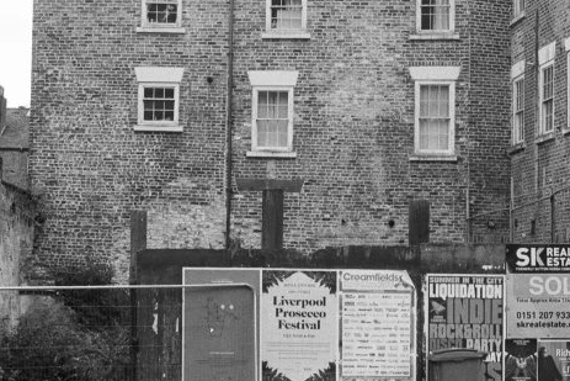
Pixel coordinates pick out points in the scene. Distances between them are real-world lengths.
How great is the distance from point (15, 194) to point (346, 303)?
15.8 metres

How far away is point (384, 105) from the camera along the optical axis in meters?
32.2

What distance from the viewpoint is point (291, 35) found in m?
32.3

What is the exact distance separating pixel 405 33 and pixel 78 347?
19.2 m

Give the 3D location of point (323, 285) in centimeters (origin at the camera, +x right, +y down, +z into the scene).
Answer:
(51, 126, 1554)

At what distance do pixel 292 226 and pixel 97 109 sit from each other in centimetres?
621

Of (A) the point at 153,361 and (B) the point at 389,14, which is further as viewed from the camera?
(B) the point at 389,14

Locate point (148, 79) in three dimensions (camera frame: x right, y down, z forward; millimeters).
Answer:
(-3727, -3020, 32005)

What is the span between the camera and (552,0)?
1107 inches

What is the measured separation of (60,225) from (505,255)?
18162 mm

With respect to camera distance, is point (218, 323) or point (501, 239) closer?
point (218, 323)

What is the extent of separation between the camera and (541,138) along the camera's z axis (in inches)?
1107

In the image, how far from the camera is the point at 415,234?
722 inches

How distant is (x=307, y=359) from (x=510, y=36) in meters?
18.9

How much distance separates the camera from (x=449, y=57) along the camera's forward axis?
106 feet

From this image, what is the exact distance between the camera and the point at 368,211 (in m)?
31.7

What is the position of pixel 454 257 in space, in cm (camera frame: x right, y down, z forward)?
(226, 89, 1568)

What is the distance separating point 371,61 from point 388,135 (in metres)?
2.09

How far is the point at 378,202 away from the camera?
31.8 meters

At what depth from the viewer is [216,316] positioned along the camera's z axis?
50.2 ft
